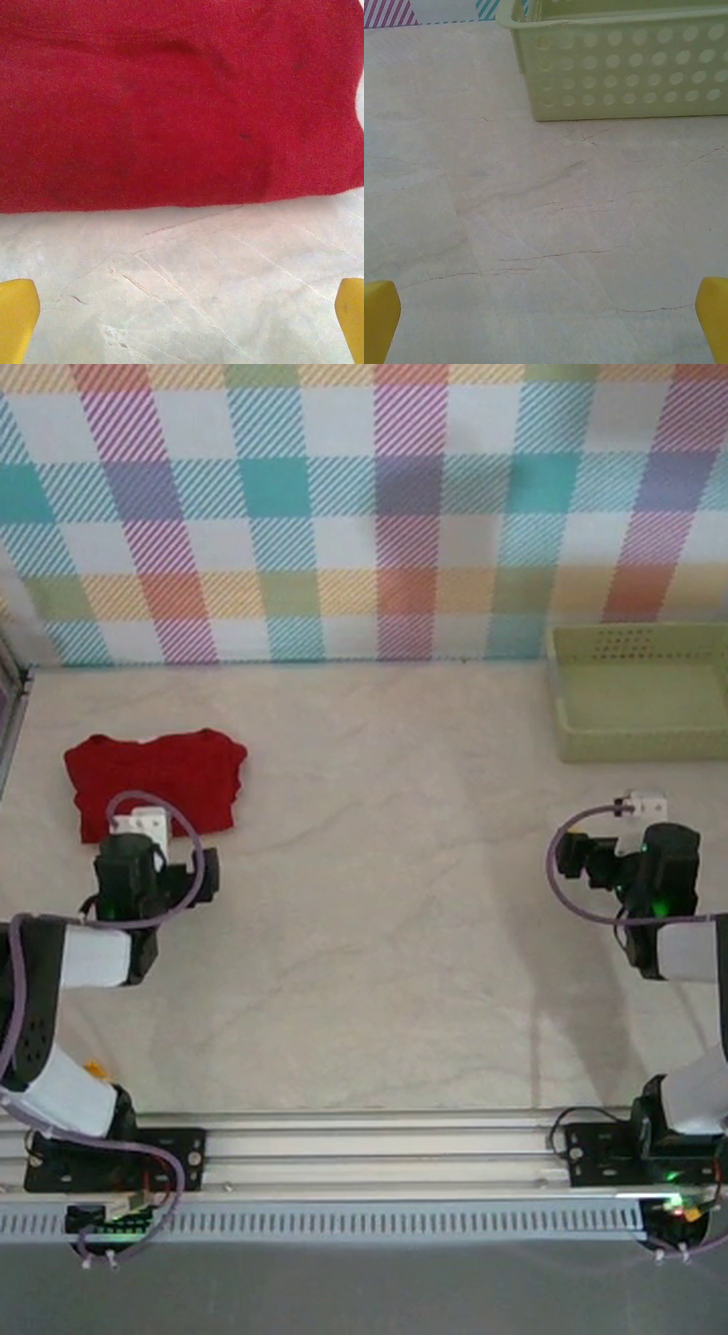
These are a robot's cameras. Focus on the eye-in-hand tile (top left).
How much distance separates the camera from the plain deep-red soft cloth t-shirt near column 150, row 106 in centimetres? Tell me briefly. The camera is 12.2 cm from the plain deep-red soft cloth t-shirt near column 150, row 106.
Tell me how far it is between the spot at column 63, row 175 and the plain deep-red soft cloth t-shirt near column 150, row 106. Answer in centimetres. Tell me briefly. Somewhere around 4.5 cm.
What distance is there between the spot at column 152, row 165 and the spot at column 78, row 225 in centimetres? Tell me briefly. I'd say 5.2 cm.
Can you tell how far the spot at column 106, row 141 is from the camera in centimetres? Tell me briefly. 11.6 cm from the camera.
